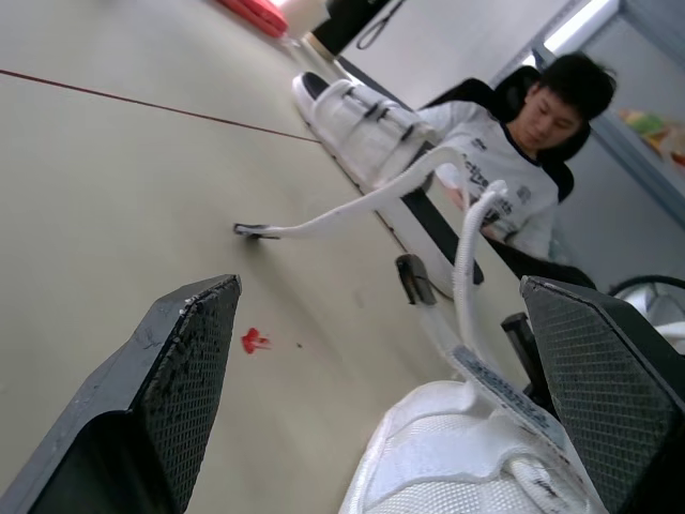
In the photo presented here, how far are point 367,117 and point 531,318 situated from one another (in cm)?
32.3

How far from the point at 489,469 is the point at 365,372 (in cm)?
9.0

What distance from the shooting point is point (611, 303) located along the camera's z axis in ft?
0.248

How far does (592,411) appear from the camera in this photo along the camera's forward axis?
0.246 ft

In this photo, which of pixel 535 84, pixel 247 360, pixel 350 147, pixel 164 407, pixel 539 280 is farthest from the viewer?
pixel 535 84

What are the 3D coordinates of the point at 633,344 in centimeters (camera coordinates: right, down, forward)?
(4.5, 1.3, 6.5)

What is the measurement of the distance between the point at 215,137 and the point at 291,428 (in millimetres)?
181

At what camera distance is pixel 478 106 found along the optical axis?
121.1 centimetres

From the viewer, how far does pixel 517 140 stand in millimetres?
1162

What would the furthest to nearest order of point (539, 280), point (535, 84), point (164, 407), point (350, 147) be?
point (535, 84)
point (350, 147)
point (539, 280)
point (164, 407)

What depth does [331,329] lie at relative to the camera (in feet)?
0.702

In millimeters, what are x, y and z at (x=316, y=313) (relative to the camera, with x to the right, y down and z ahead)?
(-14, 28, 214)

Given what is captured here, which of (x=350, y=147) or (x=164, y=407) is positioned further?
(x=350, y=147)

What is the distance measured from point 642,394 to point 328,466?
0.395 feet

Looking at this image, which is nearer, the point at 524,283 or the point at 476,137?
the point at 524,283

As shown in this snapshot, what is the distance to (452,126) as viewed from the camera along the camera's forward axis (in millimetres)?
1203

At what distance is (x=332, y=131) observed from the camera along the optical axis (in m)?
0.399

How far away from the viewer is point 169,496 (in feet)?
0.214

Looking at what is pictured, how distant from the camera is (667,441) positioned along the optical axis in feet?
0.194

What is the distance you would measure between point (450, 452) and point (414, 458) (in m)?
0.013

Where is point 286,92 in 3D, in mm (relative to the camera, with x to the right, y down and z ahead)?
(-59, -167, 425)

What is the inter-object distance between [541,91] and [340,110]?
901 mm

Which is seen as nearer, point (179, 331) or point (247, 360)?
point (179, 331)
